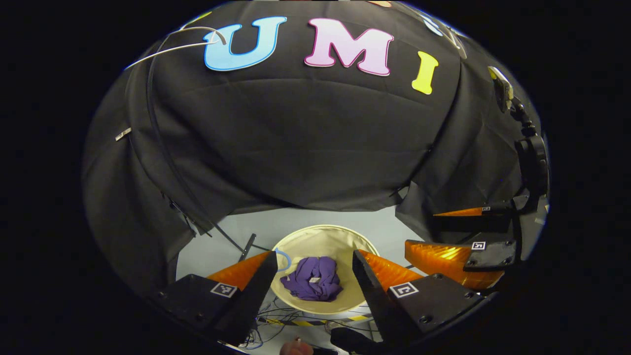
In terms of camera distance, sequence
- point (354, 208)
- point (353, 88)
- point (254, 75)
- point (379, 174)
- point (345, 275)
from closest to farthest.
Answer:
point (254, 75) < point (353, 88) < point (345, 275) < point (379, 174) < point (354, 208)

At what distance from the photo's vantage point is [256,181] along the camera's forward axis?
746mm

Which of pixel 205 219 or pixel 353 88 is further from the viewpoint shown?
pixel 205 219

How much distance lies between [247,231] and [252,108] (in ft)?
2.679

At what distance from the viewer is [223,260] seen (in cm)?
76.5

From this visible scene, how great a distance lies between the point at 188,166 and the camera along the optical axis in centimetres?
61.0

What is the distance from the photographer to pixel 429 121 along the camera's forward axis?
0.556 metres

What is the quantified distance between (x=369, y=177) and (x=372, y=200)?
0.219 metres

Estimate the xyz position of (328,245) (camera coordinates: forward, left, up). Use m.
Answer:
(0.658, -0.061, -0.340)

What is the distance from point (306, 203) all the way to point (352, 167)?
1.205 feet

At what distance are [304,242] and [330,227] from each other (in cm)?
14.0

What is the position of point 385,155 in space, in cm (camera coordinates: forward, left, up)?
(70.4, -34.1, 13.7)

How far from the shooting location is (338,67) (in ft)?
1.376

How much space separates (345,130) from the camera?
0.605 metres

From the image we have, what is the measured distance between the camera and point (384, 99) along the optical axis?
515 millimetres

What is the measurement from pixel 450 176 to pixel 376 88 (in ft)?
1.954

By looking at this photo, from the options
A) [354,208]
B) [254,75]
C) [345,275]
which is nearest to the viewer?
[254,75]

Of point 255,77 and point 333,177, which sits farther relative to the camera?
point 333,177

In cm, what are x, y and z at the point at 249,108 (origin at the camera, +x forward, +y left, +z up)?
(49.1, 24.4, 30.1)

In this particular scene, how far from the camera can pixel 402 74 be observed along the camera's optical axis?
428mm

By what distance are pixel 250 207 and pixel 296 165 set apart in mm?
492

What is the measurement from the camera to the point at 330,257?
27.21 inches

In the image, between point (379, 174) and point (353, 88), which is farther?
point (379, 174)
